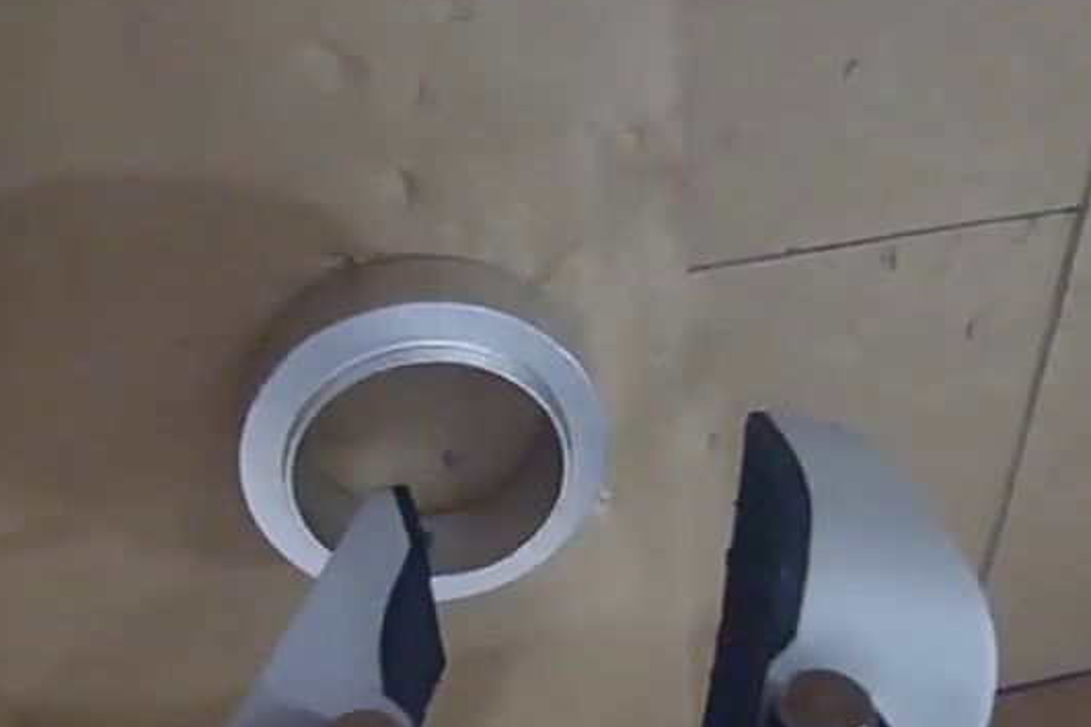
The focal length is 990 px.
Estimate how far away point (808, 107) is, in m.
0.127
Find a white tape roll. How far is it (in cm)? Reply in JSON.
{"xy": [498, 461], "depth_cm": 15.1}
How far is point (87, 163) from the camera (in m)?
0.113
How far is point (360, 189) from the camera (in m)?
0.122
